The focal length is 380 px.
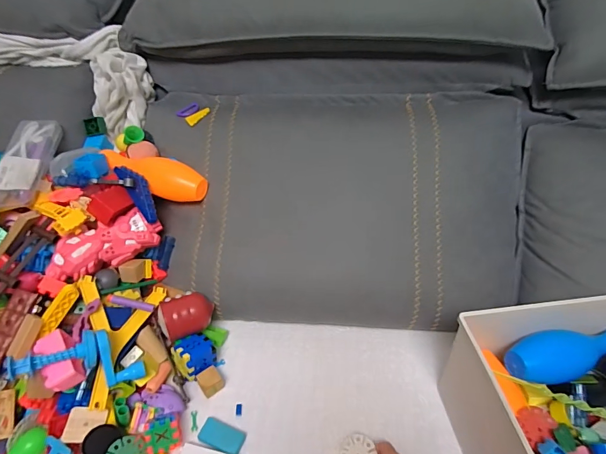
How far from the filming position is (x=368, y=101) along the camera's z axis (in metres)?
0.692

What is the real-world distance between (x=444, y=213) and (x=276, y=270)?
303 mm

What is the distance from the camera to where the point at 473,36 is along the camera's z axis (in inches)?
23.42

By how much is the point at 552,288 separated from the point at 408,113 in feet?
1.272

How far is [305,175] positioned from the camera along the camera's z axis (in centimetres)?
65.4

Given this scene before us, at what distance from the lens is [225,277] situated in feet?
2.024

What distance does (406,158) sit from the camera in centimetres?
63.2

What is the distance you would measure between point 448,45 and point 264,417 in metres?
0.656

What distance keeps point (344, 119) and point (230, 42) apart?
0.776 ft

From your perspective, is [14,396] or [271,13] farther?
[271,13]

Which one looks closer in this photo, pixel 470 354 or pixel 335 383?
pixel 470 354

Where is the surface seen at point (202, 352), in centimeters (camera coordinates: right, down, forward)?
(-15.5, 19.3, 57.9)

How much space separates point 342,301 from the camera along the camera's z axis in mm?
629

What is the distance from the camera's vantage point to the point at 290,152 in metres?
0.658

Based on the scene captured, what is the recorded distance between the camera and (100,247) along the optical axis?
0.585 metres

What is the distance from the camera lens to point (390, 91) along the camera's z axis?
68.9 centimetres

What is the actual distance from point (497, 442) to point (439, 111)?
0.515 m

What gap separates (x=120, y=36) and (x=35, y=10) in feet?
0.455

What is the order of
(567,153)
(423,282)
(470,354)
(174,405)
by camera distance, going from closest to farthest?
(470,354)
(174,405)
(423,282)
(567,153)

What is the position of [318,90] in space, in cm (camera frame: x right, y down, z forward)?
(2.9, -24.8, 68.4)

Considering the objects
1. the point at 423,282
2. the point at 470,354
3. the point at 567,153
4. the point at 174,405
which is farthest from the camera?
the point at 567,153

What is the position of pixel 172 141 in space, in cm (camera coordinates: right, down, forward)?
(-24.3, -15.9, 70.0)

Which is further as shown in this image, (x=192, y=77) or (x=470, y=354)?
(x=192, y=77)
